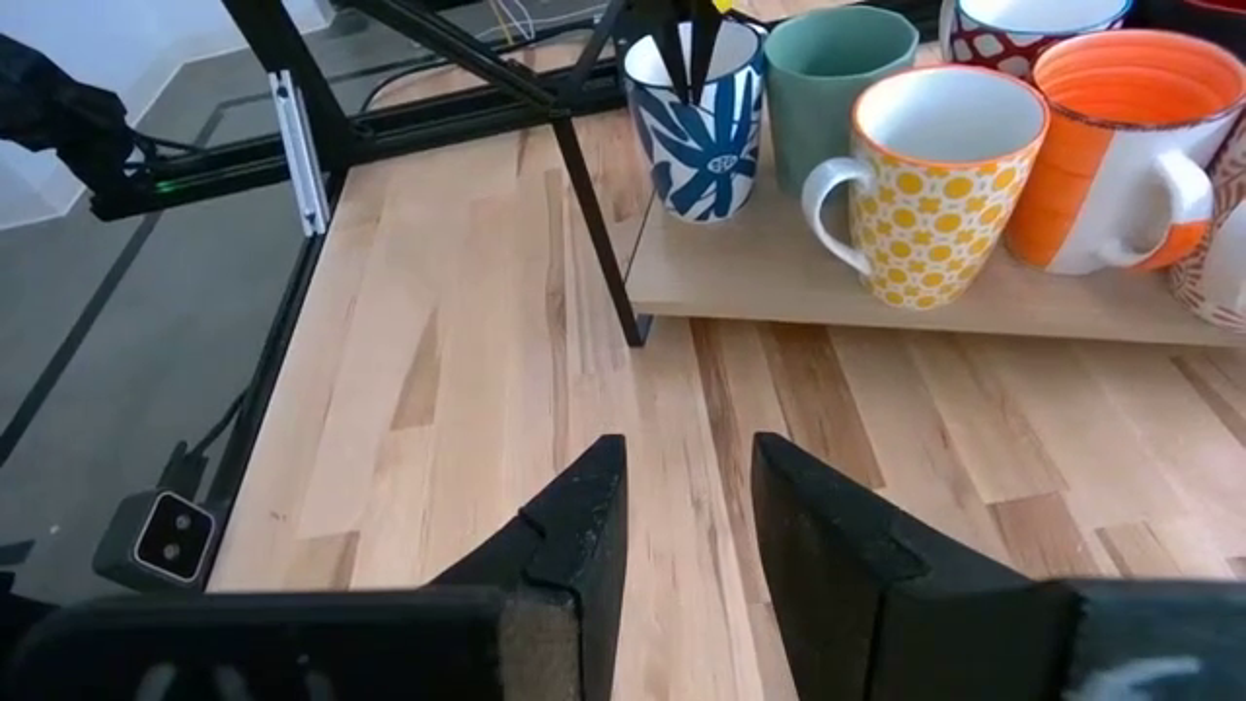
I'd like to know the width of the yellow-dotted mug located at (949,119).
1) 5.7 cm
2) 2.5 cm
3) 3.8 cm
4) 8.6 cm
4

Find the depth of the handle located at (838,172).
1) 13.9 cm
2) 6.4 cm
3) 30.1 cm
3

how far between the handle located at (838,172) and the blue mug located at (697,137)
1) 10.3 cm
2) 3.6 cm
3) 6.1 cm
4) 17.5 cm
1

